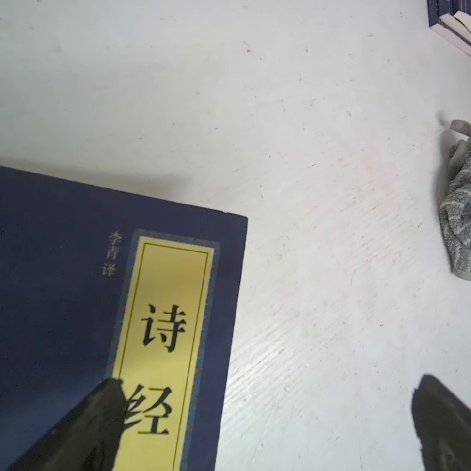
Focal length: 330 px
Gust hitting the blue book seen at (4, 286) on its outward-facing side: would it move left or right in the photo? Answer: right
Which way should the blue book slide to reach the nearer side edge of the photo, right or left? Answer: left
